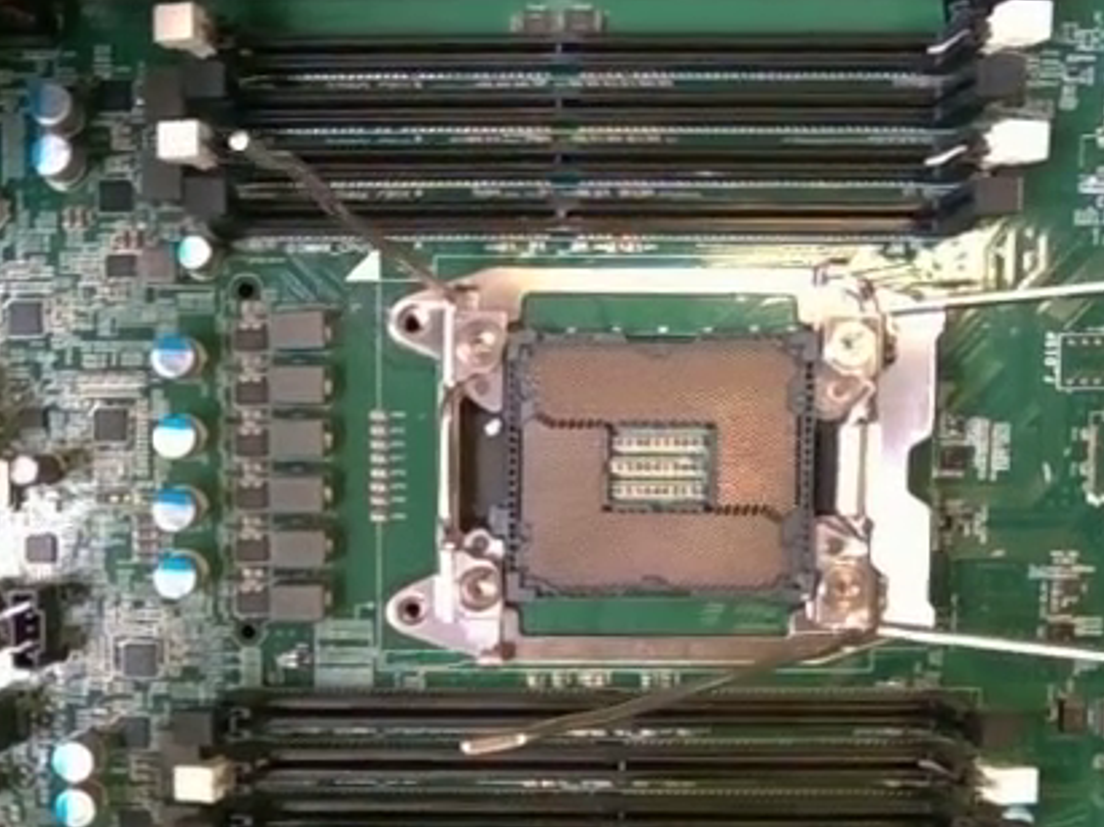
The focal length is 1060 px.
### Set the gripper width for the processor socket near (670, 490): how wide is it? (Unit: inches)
3.4 in

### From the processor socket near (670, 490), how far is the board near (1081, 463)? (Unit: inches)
3.2 in

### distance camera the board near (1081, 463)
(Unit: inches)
8.0 in

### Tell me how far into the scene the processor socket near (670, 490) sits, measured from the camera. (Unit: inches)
8.1 in

